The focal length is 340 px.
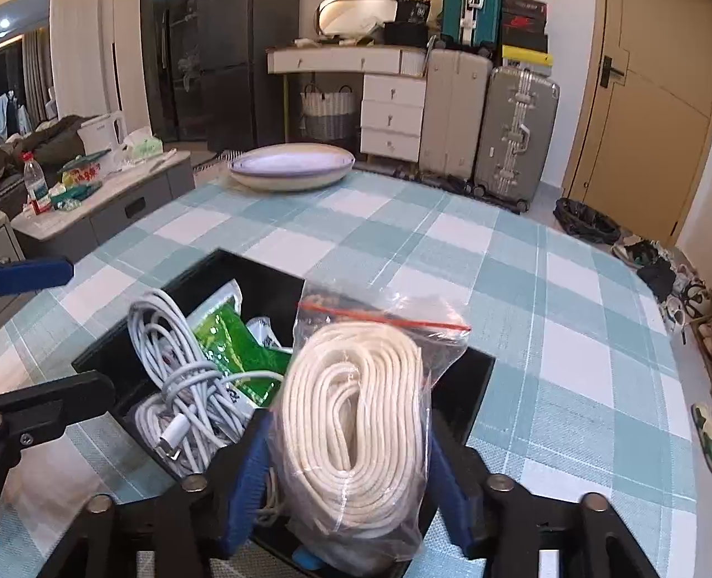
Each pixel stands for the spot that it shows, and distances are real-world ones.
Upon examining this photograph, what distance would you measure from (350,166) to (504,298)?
298mm

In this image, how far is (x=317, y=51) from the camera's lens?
158.1cm

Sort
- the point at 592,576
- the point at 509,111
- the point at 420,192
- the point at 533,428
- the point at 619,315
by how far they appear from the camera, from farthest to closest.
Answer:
the point at 509,111 > the point at 420,192 > the point at 619,315 > the point at 533,428 > the point at 592,576

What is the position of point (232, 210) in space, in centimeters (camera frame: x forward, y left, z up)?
(41.9, 15.9, 10.6)

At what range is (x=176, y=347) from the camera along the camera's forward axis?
142mm

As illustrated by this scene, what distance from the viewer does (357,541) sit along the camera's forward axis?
85mm

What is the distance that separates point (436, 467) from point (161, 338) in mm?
140

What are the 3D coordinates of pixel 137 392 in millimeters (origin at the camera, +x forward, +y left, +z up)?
(169, 132, -58)

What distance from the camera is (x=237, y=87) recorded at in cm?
185.8

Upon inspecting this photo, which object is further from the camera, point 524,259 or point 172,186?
point 172,186

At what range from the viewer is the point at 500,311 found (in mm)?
287

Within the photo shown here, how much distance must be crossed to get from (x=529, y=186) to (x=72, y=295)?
1.795 m

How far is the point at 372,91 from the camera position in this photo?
5.368 feet

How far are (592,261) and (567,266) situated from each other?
0.216ft

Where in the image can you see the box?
(464, 394)

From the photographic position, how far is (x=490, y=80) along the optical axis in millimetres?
1337

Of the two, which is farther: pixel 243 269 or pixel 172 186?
pixel 172 186

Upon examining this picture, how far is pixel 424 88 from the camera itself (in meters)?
1.510
